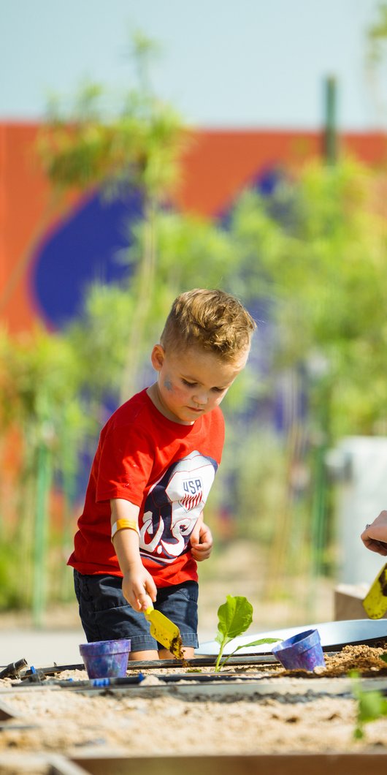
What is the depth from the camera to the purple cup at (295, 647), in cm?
656.2
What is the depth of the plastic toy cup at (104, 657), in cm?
650.0
